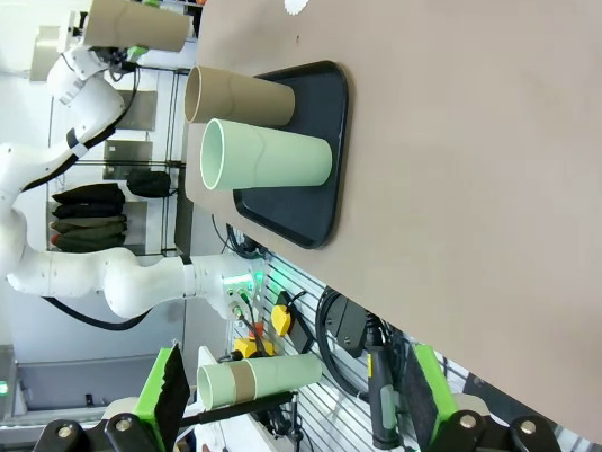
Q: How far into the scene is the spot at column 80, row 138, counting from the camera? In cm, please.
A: 76.1
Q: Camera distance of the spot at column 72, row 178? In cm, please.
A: 381.0
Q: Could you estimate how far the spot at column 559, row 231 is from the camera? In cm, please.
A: 28.0
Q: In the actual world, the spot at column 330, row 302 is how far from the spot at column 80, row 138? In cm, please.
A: 62.1
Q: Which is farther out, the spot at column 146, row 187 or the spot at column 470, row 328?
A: spot at column 146, row 187
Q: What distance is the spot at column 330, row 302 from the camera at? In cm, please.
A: 77.0
